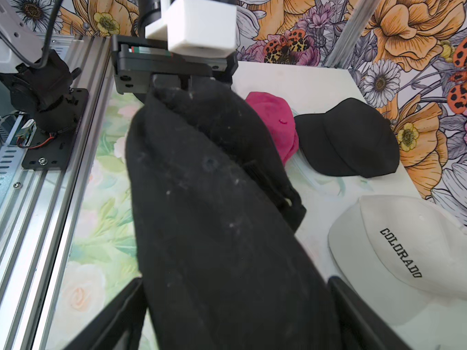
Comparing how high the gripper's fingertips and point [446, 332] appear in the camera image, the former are higher.
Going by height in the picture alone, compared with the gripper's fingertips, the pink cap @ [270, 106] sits higher.
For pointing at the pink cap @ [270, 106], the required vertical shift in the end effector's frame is down.
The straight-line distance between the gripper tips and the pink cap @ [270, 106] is 0.435 metres.
